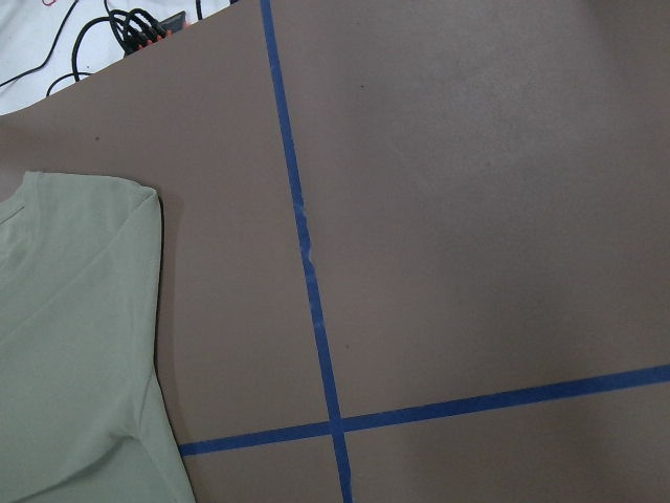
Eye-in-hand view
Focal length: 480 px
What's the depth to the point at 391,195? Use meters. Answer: 0.384
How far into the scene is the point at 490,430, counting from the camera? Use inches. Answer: 13.0
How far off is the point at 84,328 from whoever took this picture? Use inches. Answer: 18.6
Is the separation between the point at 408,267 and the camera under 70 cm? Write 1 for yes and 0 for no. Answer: 1
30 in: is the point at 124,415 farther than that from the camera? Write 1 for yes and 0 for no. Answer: 0
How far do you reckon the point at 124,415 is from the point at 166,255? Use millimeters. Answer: 146
